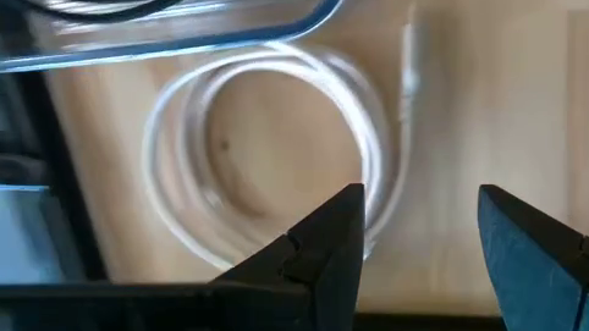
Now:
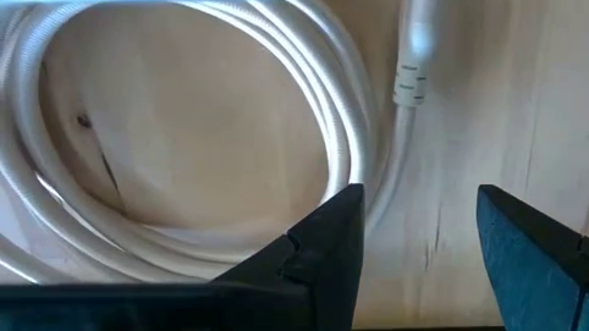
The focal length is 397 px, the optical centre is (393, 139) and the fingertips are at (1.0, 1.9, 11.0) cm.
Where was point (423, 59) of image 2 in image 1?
[413, 91]
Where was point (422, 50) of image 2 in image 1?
[412, 86]
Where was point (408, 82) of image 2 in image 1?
[406, 105]
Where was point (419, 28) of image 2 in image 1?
[409, 72]
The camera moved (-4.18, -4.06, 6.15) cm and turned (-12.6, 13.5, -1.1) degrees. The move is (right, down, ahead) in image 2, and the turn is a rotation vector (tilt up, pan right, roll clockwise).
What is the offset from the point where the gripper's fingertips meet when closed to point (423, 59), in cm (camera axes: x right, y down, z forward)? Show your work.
In image 1: (413, 91)
Lens distortion: small
Corrected for the turn = (413, 91) rotated by (12.6, -13.5, 1.1) degrees = (319, -4)
Disparity in x = 319 - 423 = -104 px
Pixels from centre = 319 - 393 = -74 px
Depth = (focal length * move right - pixels from centre * move ahead) / disparity = (397 * (-4.18) - (-74) * 6.15) / (-104) = (-1659.46 - (-455.1)) / (-104) = -1204.36 / (-104) = 11.6 cm
Right of the camera = (x - centre x) * depth / focal length = (423 - 393) * 11.6 / 397 = 0.9 cm
Down from the camera = (y - centre y) * depth / focal length = (59 - 139) * 11.6 / 397 = -2.3 cm
From the fingertips = (right, down, depth) - fingertips = (0.9, -2.3, 11.6) - (1.0, 1.9, 11.0) = (-0.1, -4.2, 0.6) cm
Would the fingertips close on that exact spot? no
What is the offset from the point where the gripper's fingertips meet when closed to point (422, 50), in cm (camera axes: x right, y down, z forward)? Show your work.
In image 1: (412, 86)
Lens distortion: small
Corrected for the turn = (412, 86) rotated by (12.6, -13.5, 1.1) degrees = (318, -10)
Disparity in x = 318 - 422 = -104 px
Pixels from centre = 318 - 393 = -75 px
Depth = (focal length * move right - pixels from centre * move ahead) / disparity = (397 * (-4.18) - (-75) * 6.15) / (-104) = (-1659.46 - (-461.25)) / (-104) = -1198.21 / (-104) = 11.5 cm
Right of the camera = (x - centre x) * depth / focal length = (422 - 393) * 11.5 / 397 = 0.8 cm
Down from the camera = (y - centre y) * depth / focal length = (50 - 139) * 11.5 / 397 = -2.6 cm
From the fingertips = (right, down, depth) - fingertips = (0.8, -2.6, 11.5) - (1.0, 1.9, 11.0) = (-0.2, -4.5, 0.5) cm
Would the fingertips close on that exact spot? no
